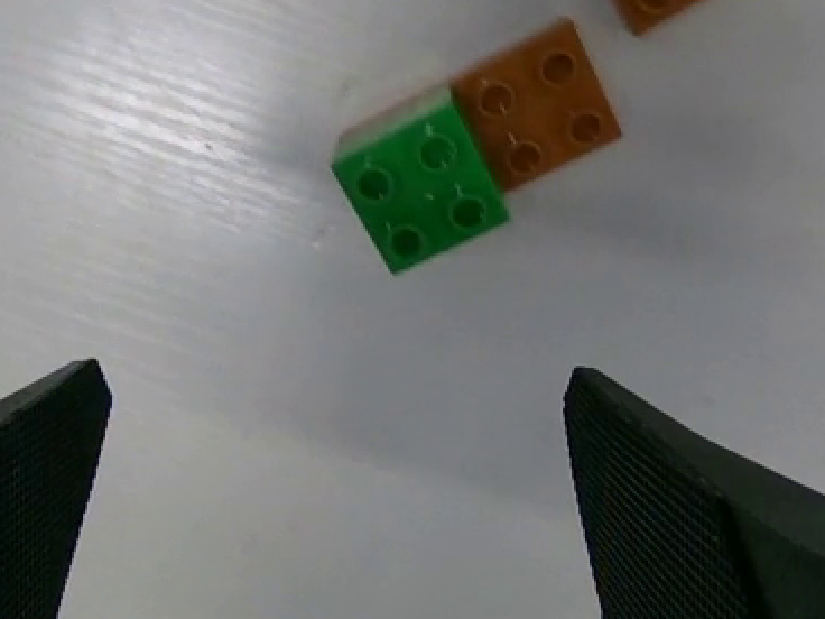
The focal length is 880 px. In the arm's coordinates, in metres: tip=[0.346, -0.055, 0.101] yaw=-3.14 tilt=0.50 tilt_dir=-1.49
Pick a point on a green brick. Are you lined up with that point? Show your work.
Green brick: at (411, 171)
Going straight down, the gripper lands at: (363, 215)
Offset right in the picture ≈ 0.012 m
Offset up in the picture ≈ 0.020 m
Picture right, in the arm's axes = (cos(yaw), sin(yaw)) = (cos(-3.14), sin(-3.14)) = (-1.000, -0.002)
Picture up, in the arm's axes = (-sin(yaw), cos(yaw)) = (0.002, -1.000)
Move = offset right · picture right + offset up · picture up = 0.012 · (-1.000, -0.002) + 0.020 · (0.002, -1.000) = (-0.012, -0.020) m
New position = tip + move = (0.346, -0.055) + (-0.012, -0.020) = (0.334, -0.075) m
Length of the move = √((-0.012)² + (-0.020)²) = 0.023 m
Lined up (within 0.02 m)? 0.023 ≥ 0.02, so no
